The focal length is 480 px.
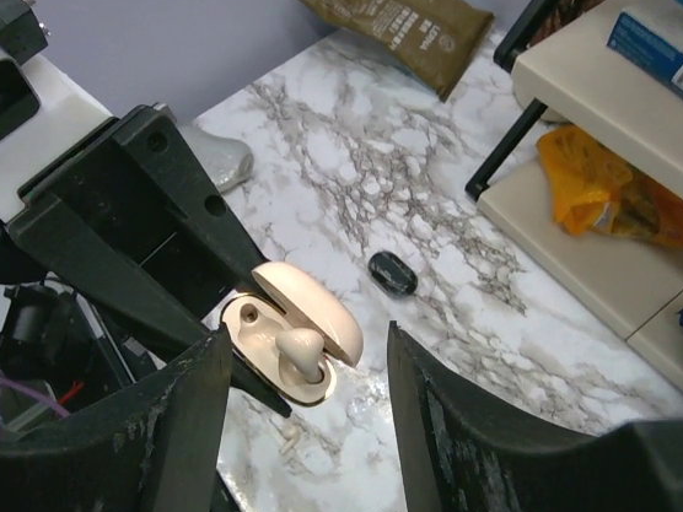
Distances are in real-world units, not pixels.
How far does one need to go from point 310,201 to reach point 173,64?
11.85 inches

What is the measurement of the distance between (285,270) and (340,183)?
502 millimetres

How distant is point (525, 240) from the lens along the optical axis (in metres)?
0.578

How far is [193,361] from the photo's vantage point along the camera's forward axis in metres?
0.110

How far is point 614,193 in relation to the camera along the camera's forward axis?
506 mm

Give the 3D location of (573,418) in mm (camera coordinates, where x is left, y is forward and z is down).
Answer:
(-241, 499, 169)

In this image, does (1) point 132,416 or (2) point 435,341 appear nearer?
(1) point 132,416

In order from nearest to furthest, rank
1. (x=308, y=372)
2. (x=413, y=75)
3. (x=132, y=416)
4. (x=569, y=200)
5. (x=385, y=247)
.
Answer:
(x=132, y=416), (x=308, y=372), (x=569, y=200), (x=385, y=247), (x=413, y=75)

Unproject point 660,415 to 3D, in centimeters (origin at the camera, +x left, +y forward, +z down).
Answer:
(-32.6, 49.1, 16.3)

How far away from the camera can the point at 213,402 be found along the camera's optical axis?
12.1 cm

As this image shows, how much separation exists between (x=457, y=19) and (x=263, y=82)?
31.3 centimetres

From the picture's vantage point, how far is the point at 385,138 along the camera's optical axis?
703 mm

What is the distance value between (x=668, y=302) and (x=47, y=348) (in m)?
0.652

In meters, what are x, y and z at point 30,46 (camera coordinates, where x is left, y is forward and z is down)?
(0.103, 0.158, -0.070)

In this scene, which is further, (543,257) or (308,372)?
(543,257)

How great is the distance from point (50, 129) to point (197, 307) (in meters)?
0.100

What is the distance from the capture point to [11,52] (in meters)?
0.154

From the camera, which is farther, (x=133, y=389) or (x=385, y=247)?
(x=385, y=247)

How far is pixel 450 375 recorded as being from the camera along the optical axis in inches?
4.03

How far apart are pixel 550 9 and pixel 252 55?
0.505 m

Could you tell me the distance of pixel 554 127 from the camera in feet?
2.186

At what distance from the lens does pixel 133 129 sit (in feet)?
0.595

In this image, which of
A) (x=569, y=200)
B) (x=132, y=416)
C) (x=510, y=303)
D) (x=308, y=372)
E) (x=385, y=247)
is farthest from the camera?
(x=385, y=247)
